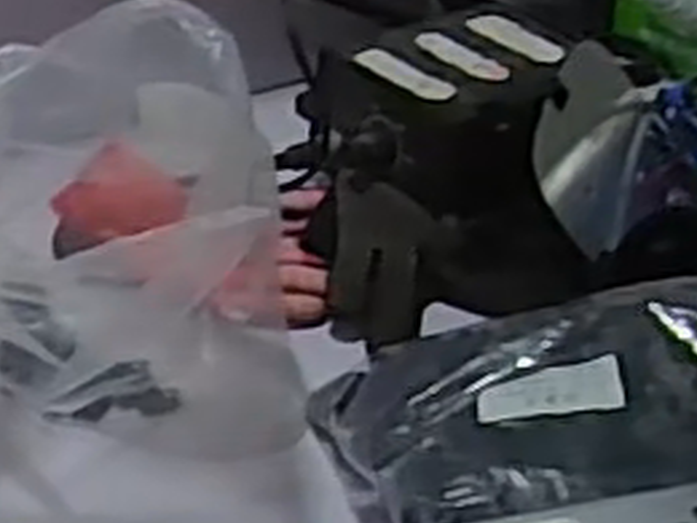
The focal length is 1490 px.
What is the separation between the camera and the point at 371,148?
0.80 meters

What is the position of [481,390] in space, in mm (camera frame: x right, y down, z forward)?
(55, 53, 628)

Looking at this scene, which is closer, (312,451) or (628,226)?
(312,451)

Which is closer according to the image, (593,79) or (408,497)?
(408,497)

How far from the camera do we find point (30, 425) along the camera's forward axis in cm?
69.0

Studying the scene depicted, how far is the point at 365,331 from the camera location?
756 millimetres

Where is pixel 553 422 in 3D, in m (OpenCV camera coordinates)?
(0.081, 0.063, 0.599)

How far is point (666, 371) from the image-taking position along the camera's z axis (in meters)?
0.62

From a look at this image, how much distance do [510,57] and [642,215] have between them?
0.368 ft

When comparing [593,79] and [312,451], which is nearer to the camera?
[312,451]

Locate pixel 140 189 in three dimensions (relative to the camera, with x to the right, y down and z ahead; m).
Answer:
(-0.105, -0.037, 0.751)

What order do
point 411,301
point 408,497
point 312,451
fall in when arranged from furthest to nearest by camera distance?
point 411,301 → point 312,451 → point 408,497

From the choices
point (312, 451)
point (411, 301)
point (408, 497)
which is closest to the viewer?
point (408, 497)

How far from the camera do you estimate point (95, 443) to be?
69.1 cm

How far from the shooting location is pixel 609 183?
2.639ft

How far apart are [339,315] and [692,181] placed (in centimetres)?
20.5

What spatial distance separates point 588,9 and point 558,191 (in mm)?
225

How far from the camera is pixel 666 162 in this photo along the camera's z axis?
81.2 centimetres

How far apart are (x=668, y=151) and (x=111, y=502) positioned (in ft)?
1.17

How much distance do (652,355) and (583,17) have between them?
395mm

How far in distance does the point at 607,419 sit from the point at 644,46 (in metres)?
0.43

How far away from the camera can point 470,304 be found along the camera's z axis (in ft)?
2.52

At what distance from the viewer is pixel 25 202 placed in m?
0.80
